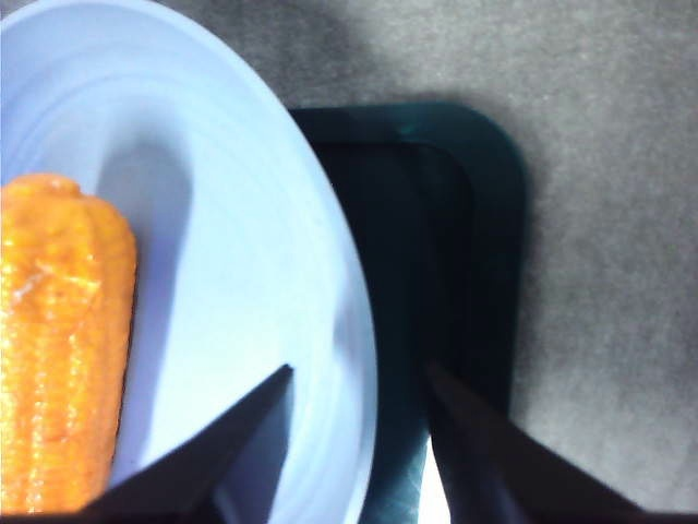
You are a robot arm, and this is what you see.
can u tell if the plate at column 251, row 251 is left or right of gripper Left
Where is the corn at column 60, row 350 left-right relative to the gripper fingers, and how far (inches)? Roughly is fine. Left by 3 in
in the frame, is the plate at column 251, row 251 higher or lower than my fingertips Higher
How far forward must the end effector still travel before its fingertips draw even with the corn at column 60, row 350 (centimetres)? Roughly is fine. 2 cm
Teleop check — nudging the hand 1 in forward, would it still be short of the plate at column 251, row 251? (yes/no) Yes
